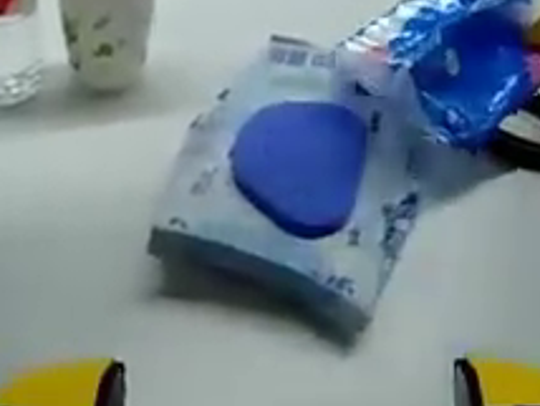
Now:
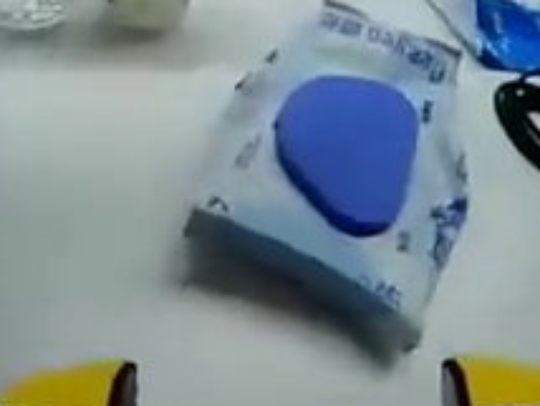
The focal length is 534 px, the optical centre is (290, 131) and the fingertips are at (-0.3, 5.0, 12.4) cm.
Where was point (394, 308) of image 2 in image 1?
[345, 295]
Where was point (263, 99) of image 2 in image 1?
[217, 133]
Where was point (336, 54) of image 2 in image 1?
[284, 83]
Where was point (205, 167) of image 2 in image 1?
[167, 197]
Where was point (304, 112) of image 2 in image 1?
[257, 138]
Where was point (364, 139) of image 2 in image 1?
[315, 154]
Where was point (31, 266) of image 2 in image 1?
[24, 297]
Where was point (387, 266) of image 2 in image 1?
[338, 260]
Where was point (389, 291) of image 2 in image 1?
[341, 281]
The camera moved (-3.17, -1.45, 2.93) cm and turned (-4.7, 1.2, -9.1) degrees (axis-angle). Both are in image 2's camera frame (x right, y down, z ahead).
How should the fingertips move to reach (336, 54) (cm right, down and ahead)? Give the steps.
Match in image 1: (284, 83)
Lens distortion: small
With the camera's turn undone = (284, 83) rotated by (4.7, -1.2, 9.1) degrees = (284, 37)
Parallax in x = 284 - 336 = -52 px
Pixels from centre = 284 - 290 = -6 px
Depth = (focal length * move right - pixels from centre * move ahead) / parallax = (534 * (-3.17) - (-6) * 2.93) / (-52) = (-1692.78 - (-17.58)) / (-52) = -1675.2 / (-52) = 32.2 cm
Right of the camera = (x - centre x) * depth / focal length = (336 - 290) * 32.2 / 534 = 2.8 cm
Down from the camera = (y - centre y) * depth / focal length = (54 - 131) * 32.2 / 534 = -4.6 cm
From the fingertips = (right, down, depth) - fingertips = (2.8, -4.6, 32.2) - (-0.3, 5.0, 12.4) = (3.1, -9.6, 19.8) cm
Between the fingers? no
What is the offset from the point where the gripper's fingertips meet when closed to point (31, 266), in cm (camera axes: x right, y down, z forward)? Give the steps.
Match in image 1: (24, 297)
Lens distortion: noticeable, but triangulation still works here
With the camera's turn undone = (24, 297) rotated by (4.7, -1.2, 9.1) degrees = (-4, 208)
Parallax in y = 208 - 266 = -58 px
Pixels from centre = 208 - 131 = 77 px
Depth = (focal length * move down - pixels from centre * move ahead) / parallax = (534 * (-1.45) - 77 * 2.93) / (-58) = (-774.3 - 225.61) / (-58) = -999.91 / (-58) = 17.2 cm
Right of the camera ~ -9.3 cm
Down from the camera ~ 4.9 cm
From the fingertips = (right, down, depth) - fingertips = (-9.3, 4.9, 17.2) - (-0.3, 5.0, 12.4) = (-9.0, -0.1, 4.8) cm
Between the fingers? no
